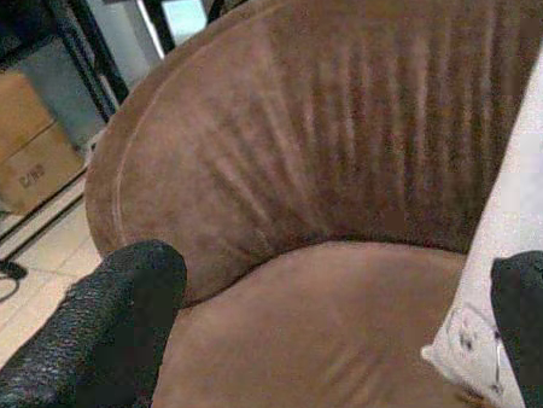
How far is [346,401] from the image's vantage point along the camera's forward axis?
51.0 cm

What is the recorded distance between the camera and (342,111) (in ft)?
2.065

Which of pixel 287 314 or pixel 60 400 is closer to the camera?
pixel 60 400

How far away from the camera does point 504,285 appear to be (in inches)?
3.69

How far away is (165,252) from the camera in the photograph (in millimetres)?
96

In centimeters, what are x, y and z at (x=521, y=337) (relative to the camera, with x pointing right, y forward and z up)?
(4.6, 8.6, -2.4)

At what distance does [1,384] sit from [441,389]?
1.694ft

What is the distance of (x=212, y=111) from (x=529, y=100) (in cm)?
37.9

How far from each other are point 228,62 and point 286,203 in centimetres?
20.4

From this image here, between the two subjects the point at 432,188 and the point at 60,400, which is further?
the point at 432,188

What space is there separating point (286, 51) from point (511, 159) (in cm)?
32.9

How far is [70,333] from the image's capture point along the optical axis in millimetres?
65

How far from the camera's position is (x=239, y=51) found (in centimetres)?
65.6

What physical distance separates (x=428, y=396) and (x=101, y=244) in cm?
43.0

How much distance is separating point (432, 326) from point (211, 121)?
0.377m

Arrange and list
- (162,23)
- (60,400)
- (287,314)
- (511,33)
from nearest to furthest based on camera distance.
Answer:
(60,400) → (511,33) → (287,314) → (162,23)

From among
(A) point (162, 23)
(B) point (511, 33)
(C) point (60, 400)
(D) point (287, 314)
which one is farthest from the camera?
(A) point (162, 23)

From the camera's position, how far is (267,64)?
2.126 feet

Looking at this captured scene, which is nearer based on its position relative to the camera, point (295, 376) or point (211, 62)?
point (295, 376)

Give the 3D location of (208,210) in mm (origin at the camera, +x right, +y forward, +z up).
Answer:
(-84, 661, -9)

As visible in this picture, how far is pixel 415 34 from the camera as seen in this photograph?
22.80 inches

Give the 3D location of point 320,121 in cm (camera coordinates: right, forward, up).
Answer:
(6.4, 64.3, 10.7)

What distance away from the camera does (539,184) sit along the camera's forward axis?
0.393 m
